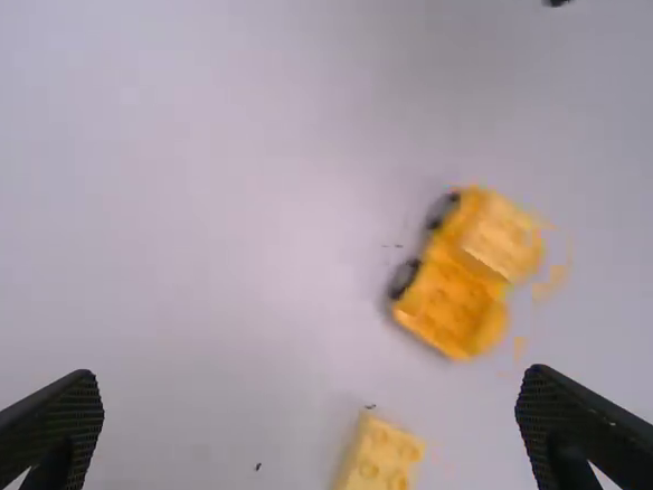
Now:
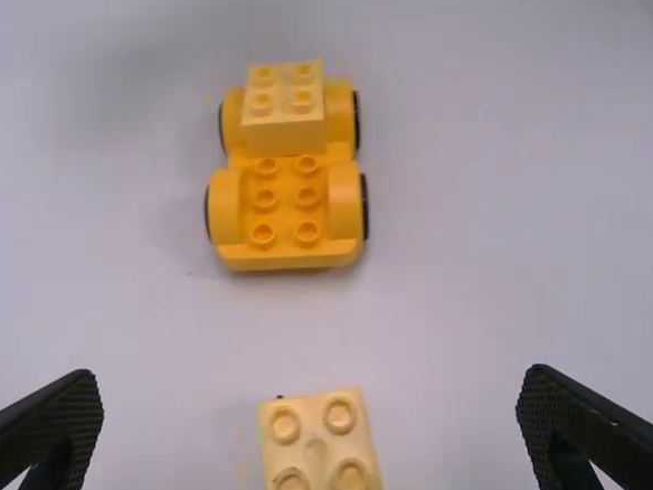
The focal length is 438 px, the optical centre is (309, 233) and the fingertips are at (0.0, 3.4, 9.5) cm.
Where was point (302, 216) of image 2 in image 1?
[452, 321]
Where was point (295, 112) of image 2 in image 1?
[496, 263]
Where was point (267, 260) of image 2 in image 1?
[417, 333]
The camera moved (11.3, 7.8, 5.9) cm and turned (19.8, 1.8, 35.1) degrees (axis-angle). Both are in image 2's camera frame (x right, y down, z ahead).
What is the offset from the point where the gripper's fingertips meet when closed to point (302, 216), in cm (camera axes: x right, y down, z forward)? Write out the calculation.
In image 1: (452, 321)
Lens distortion: small
Without the rotation = (452, 321) rotated by (-19.8, -1.8, -35.1) degrees = (525, 374)
Disparity in x = 525 - 302 = 223 px
Pixels from centre = 525 - 309 = 216 px
Depth = (focal length * move right - pixels from centre * move ahead) / disparity = (438 * 11.3 - 216 * 5.9) / 223 = (4949.4 - 1274.4) / 223 = 3675 / 223 = 16.5 cm
Right of the camera = (x - centre x) * depth / focal length = (302 - 309) * 16.5 / 438 = -0.3 cm
Down from the camera = (y - centre y) * depth / focal length = (216 - 233) * 16.5 / 438 = -0.6 cm
Offset = (right, down, depth) - fingertips = (-0.3, -0.6, 16.5) - (0.0, 3.4, 9.5) = (-0.3, -4.0, 7.0) cm
Between the fingers? no
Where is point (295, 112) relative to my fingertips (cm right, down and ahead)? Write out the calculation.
In image 1: (496, 263)
Lens distortion: small
Without the rotation = (496, 263) rotated by (-19.8, -1.8, -35.1) degrees = (516, 296)
Disparity in x = 516 - 295 = 221 px
Pixels from centre = 516 - 309 = 207 px
Depth = (focal length * move right - pixels from centre * move ahead) / disparity = (438 * 11.3 - 207 * 5.9) / 221 = (4949.4 - 1221.3) / 221 = 3728.1 / 221 = 16.9 cm
Right of the camera = (x - centre x) * depth / focal length = (295 - 309) * 16.9 / 438 = -0.5 cm
Down from the camera = (y - centre y) * depth / focal length = (112 - 233) * 16.9 / 438 = -4.7 cm
Offset = (right, down, depth) - fingertips = (-0.5, -4.7, 16.9) - (0.0, 3.4, 9.5) = (-0.5, -8.1, 7.4) cm
Between the fingers? no
